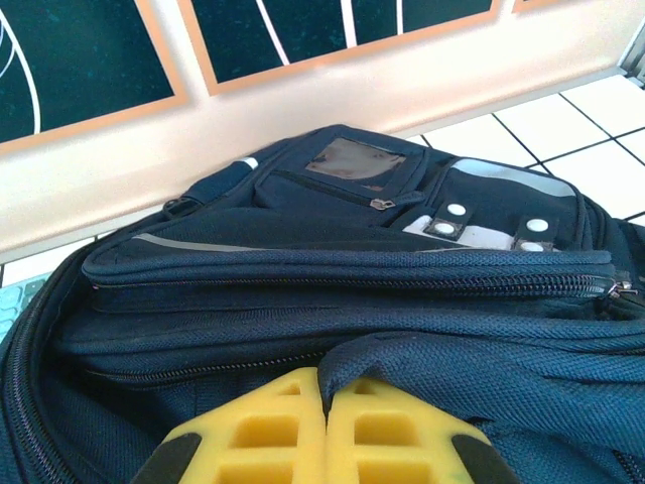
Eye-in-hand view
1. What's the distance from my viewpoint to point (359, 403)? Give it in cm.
Somewhere near 7.3 cm.
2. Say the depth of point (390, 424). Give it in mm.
The depth is 72 mm.
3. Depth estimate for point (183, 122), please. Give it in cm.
Roughly 41.0 cm.
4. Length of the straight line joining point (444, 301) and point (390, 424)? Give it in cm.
About 5.1 cm apart.
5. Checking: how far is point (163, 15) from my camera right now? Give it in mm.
Somewhere near 333 mm.
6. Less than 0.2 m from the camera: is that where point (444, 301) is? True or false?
true
